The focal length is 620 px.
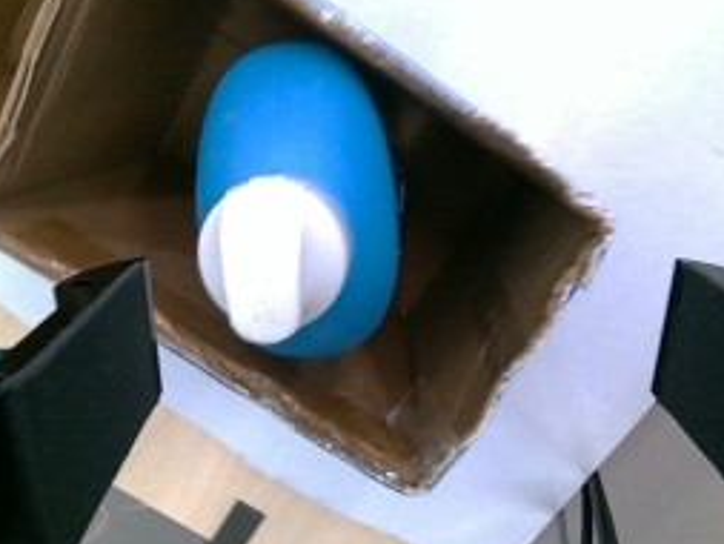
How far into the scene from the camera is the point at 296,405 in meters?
0.177

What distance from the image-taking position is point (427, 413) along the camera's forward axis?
0.204 m

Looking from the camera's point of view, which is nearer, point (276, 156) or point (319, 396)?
point (276, 156)

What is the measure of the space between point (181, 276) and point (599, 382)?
240mm

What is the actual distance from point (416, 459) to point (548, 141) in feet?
0.625

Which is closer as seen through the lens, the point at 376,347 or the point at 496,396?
the point at 496,396

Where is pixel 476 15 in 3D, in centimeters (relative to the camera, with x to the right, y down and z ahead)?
(5.4, -12.2, 29.6)

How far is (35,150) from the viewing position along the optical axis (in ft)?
0.582

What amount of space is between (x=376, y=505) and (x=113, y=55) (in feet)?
0.934

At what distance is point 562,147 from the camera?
0.309m

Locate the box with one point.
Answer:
[462, 307]

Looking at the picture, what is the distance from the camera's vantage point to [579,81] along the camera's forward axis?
301 millimetres

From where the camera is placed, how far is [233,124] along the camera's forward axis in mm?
153

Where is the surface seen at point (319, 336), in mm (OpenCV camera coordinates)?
(-11, 16, 158)

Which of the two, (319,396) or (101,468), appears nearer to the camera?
(101,468)

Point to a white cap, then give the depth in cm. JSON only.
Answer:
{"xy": [299, 204], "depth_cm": 12.6}

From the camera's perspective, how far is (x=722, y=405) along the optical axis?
0.297ft

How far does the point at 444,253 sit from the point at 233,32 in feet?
0.497

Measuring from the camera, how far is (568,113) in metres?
0.305
